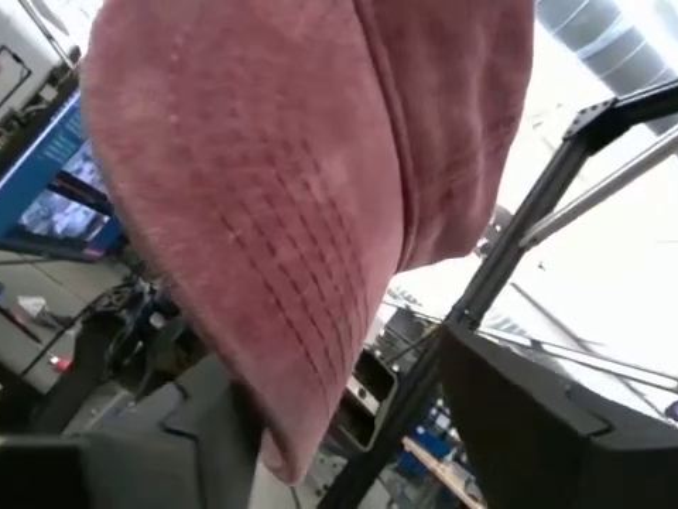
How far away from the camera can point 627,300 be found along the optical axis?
146.40 inches

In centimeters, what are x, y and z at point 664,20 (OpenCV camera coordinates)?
(108.9, -78.5, 160.0)

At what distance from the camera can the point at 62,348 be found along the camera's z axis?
3.345 ft

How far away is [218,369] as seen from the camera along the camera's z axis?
0.078m

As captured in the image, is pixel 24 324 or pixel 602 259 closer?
pixel 24 324

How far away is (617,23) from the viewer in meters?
1.584

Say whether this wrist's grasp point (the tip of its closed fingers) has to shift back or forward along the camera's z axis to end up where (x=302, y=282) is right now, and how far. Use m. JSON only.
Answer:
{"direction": "back", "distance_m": 0.020}

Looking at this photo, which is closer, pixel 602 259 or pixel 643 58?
pixel 643 58

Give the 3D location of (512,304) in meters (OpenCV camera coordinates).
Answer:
(1.630, 0.476, 4.432)

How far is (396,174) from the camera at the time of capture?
0.114 metres

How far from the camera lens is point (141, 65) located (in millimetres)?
71

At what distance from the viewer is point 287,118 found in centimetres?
8.7

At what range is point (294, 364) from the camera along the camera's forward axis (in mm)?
88

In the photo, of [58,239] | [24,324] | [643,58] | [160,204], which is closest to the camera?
[160,204]

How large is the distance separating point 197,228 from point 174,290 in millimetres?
11

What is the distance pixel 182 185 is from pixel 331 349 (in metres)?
0.045

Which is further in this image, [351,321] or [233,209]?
[351,321]

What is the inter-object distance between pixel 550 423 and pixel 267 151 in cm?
6.3

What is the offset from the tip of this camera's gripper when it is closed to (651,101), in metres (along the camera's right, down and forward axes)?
(0.399, -0.218, 0.503)

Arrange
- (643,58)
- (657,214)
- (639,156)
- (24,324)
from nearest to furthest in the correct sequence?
(639,156)
(24,324)
(643,58)
(657,214)

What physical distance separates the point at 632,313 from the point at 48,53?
5.962 metres

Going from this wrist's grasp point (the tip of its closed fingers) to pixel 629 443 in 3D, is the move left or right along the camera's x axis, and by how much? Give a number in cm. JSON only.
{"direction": "right", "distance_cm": 3.2}

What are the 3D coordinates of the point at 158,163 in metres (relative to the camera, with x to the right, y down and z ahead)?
(-0.029, -0.015, 0.071)

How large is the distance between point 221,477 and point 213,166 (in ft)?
0.163

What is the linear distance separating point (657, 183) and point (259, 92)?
10.621 ft

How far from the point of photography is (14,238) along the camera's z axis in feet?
3.353

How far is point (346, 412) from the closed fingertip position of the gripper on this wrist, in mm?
166
